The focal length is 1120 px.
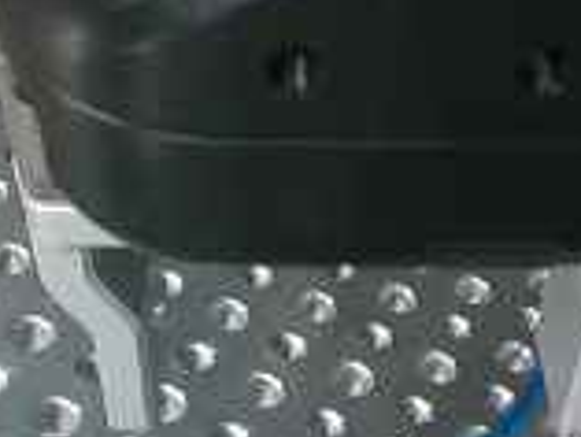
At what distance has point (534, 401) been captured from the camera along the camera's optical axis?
230mm

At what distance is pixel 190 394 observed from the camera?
0.207 metres

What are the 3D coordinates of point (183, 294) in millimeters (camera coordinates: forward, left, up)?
(226, 22, -15)

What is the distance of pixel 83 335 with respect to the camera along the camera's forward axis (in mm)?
211

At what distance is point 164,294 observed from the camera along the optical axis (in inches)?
8.83

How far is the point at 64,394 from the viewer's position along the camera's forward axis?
20.0 centimetres

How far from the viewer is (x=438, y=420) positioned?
0.219m

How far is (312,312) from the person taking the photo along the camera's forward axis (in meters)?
0.233

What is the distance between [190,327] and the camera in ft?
0.722

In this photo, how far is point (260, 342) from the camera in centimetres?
22.2
